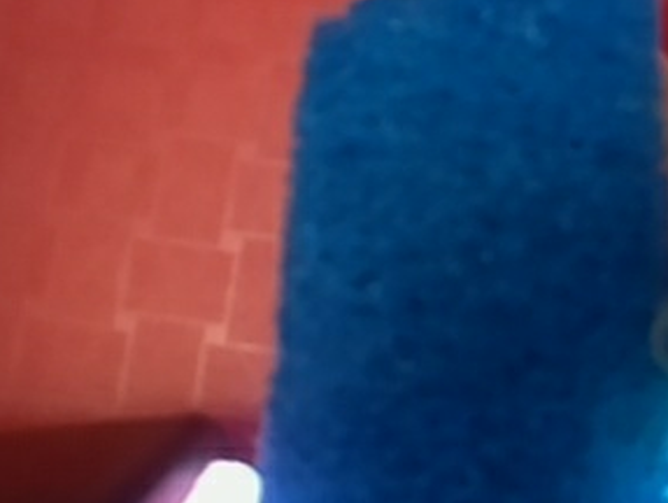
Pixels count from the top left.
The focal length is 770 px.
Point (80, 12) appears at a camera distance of 4in.
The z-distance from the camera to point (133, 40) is 4in.
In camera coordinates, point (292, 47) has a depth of 4in.
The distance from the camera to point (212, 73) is 4in.
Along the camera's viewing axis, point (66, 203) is 4in out.
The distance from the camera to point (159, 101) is 4in.
